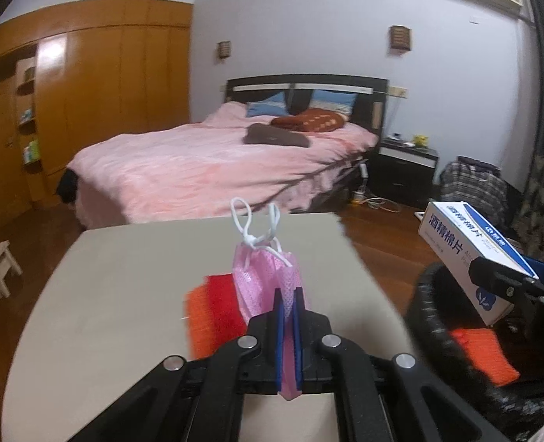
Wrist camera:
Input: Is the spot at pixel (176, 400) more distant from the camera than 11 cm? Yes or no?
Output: No
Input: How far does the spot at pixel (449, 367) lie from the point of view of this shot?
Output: Around 15.1 cm
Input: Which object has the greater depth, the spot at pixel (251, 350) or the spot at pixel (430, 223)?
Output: The spot at pixel (430, 223)
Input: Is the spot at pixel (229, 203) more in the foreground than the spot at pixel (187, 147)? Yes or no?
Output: Yes
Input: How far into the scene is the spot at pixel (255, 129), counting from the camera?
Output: Around 116.0 cm
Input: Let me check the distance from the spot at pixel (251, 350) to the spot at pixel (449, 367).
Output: Around 22.0 cm
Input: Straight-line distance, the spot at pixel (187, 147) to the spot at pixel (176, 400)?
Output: Around 111.0 cm
